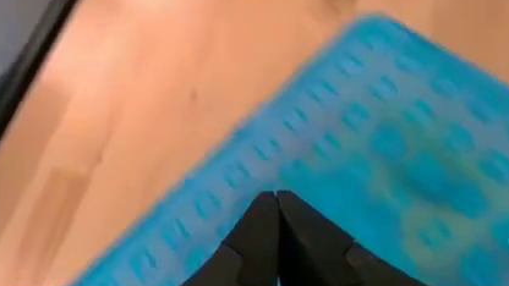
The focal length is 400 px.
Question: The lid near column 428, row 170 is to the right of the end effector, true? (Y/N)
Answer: Y

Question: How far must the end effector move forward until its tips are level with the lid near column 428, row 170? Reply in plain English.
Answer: That'd be 4 cm.

